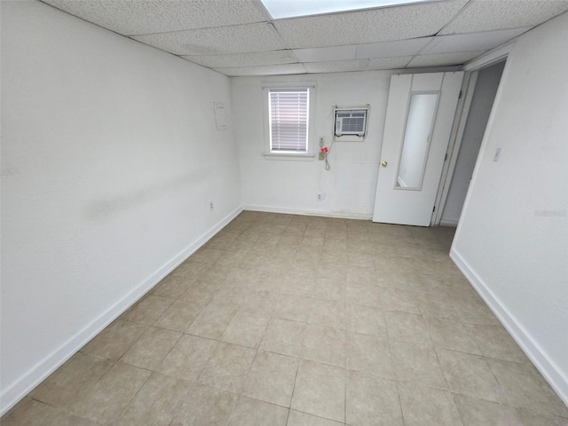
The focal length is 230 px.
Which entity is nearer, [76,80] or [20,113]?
[20,113]

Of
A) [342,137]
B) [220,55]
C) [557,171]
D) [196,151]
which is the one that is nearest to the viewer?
[557,171]

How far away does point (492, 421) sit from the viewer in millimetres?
1232

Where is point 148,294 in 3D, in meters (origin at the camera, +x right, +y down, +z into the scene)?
(-1.27, 0.76, 2.17)

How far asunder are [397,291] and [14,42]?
308 cm

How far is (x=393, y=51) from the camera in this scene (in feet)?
7.11

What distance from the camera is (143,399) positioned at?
1.34 m

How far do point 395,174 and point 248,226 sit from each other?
2.26 meters

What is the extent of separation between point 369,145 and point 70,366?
148 inches

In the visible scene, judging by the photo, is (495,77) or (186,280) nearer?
(186,280)

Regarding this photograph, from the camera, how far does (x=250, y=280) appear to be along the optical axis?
7.70 ft

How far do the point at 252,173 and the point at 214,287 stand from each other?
218cm

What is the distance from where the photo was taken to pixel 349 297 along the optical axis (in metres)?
2.11

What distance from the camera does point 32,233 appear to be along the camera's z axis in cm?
132

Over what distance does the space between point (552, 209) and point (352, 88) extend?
8.12ft

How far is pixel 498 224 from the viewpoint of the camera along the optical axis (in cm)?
196

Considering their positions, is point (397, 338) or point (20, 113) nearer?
point (20, 113)

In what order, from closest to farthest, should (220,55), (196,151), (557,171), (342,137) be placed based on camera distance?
(557,171) → (220,55) → (196,151) → (342,137)

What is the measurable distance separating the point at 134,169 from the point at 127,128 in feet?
1.05

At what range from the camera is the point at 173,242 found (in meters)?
2.49

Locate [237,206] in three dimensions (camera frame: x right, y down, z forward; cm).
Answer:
(-80, -11, 398)

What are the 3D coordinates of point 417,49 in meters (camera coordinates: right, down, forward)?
(1.23, -1.50, 2.12)

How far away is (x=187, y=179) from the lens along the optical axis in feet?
8.61
